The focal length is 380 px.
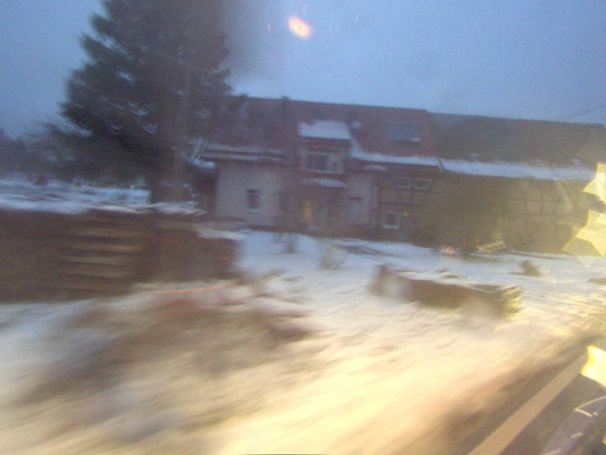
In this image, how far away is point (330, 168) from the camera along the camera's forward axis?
23.4m

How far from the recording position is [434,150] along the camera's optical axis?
24.7 m

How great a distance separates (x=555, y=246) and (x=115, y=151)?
85.6ft

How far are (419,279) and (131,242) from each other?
541cm

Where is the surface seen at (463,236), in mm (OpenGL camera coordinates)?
(6041, -319, -14488)

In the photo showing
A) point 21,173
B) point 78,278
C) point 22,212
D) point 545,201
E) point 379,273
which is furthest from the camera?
point 545,201

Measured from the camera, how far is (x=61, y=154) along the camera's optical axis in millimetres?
18937

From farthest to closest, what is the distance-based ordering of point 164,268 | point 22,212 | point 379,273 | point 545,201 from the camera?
point 545,201 → point 164,268 → point 379,273 → point 22,212

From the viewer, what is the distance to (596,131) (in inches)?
1077

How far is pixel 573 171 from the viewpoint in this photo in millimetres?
24320

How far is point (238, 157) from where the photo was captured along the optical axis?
74.2 ft

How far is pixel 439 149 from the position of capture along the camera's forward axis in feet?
81.8

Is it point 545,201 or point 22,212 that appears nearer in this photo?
point 22,212

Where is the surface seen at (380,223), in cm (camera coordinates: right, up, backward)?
(473, 20, -2346)

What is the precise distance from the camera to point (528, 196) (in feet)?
78.0

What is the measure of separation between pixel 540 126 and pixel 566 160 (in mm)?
3563

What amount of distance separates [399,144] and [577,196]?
11181 millimetres

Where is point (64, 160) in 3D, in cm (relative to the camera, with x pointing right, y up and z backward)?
(-1456, 389, -2221)

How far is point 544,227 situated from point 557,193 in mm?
2167

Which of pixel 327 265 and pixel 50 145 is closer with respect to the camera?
pixel 327 265

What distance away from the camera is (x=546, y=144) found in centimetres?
2606

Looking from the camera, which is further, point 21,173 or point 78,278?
point 21,173

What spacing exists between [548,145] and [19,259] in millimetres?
29727
